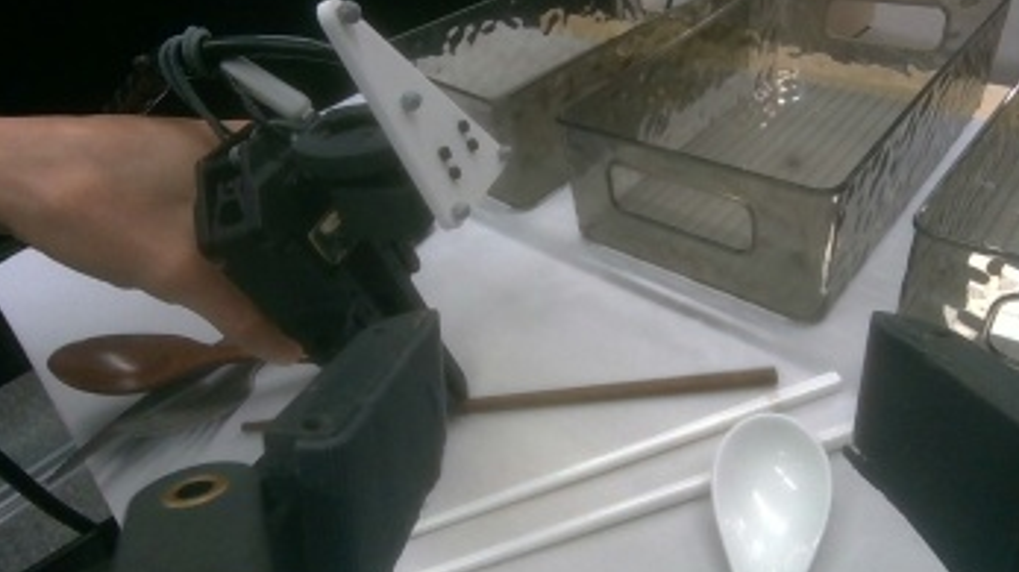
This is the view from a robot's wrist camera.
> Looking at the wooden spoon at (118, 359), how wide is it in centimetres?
2.8
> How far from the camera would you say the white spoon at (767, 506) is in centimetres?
23.1
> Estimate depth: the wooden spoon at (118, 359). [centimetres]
30.4
